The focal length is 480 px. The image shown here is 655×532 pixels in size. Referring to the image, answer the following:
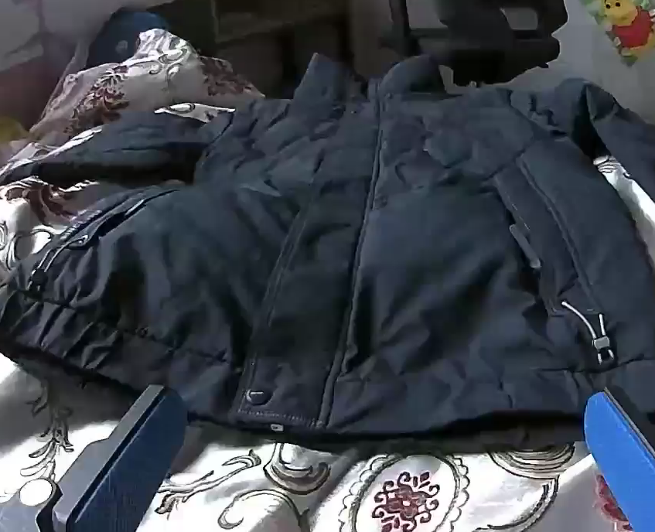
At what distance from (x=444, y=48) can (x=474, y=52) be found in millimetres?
82

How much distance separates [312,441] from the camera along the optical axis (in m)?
0.280

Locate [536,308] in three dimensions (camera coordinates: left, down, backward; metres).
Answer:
(-0.140, 0.029, -0.298)

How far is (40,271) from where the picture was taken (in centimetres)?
30.7

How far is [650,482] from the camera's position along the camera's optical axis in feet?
0.225

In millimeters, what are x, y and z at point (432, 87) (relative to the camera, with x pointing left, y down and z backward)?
(-166, -289, -718)

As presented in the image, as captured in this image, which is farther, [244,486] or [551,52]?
[551,52]

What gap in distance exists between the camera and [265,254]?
0.348 metres

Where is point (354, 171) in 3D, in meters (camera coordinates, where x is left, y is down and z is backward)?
(-0.027, -0.099, -0.491)

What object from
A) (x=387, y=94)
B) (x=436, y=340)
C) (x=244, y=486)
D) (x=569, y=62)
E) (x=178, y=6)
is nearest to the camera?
(x=244, y=486)

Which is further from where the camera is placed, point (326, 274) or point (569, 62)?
point (569, 62)

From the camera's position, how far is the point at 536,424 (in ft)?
0.797

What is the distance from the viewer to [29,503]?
2.71 inches

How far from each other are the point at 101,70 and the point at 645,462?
3.371 feet

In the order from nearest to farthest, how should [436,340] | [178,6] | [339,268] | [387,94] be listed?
[436,340] → [339,268] → [387,94] → [178,6]

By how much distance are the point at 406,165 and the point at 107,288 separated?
0.316 meters

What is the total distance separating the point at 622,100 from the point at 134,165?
1.995m

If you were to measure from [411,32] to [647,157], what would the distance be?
104.9cm

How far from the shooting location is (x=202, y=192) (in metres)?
0.405

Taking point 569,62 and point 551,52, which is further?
point 569,62

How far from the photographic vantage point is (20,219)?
0.414 metres

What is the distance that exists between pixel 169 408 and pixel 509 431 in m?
0.208

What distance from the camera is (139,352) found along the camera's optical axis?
29.2 centimetres
